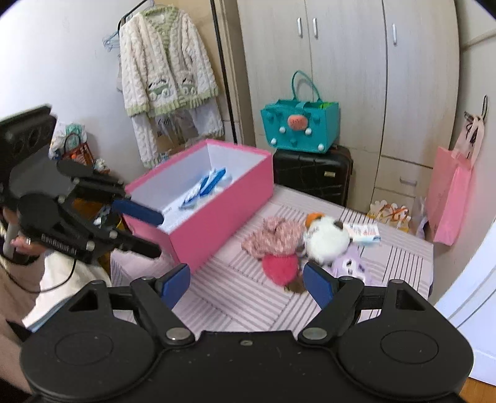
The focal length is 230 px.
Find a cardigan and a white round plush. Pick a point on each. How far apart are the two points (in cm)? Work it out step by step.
Cardigan: at (167, 73), depth ≈ 102.1 cm
White round plush: at (326, 241), depth ≈ 34.5 cm
Difference across the image ≈ 97.1 cm
Depth difference = 102.1 − 34.5 = 67.6 cm
Straight-line distance = √(difference across the image² + depth difference²) = √(97.1² + 67.6²) = 118.3 cm
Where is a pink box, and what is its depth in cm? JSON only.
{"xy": [192, 235], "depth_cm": 36.5}
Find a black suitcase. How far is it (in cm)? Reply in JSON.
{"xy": [319, 175], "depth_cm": 96.9}
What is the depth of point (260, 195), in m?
0.50
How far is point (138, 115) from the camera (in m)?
1.07
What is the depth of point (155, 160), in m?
1.27
